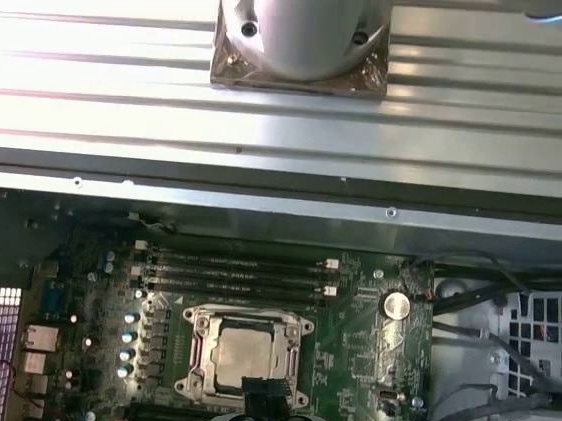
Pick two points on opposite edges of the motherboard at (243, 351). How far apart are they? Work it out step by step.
Physical span: about 30.8 cm
Endpoints: (24, 351), (429, 351)
Span in the image = 429 - 24 = 405 px
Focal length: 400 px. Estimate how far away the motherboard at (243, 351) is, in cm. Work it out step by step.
Distance = focal length * physical span / span in the image = 400 * 30.8 / 405 = 30.4 cm
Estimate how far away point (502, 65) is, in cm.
36.2
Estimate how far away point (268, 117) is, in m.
0.364
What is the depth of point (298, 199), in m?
0.173
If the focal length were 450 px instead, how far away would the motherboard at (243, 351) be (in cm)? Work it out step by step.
Distance = focal length * physical span / span in the image = 450 * 30.8 / 405 = 34.2 cm
